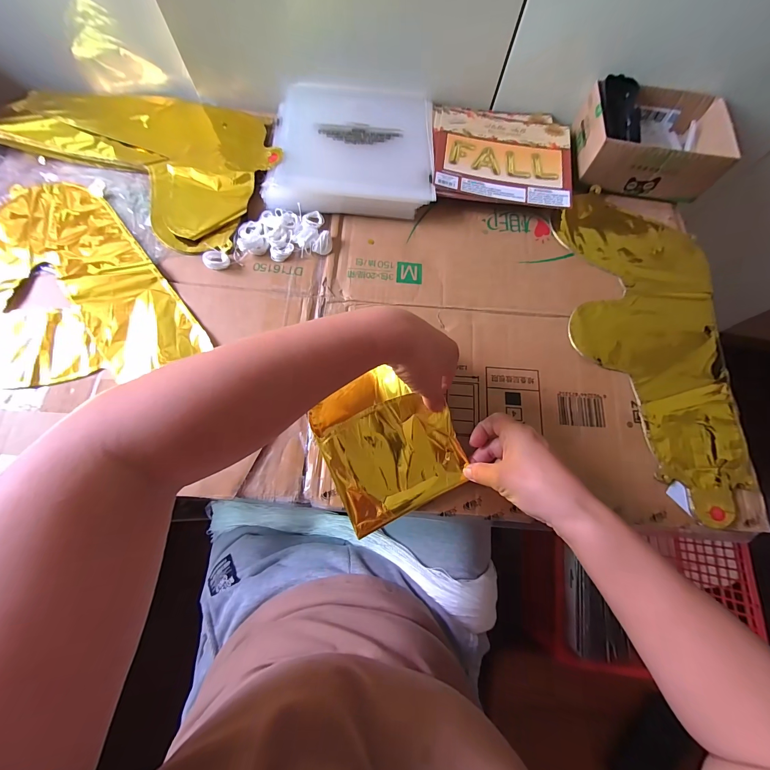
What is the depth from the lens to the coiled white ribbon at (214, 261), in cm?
41.3
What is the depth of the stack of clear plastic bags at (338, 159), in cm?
46.8
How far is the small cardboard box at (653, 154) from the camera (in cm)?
47.8
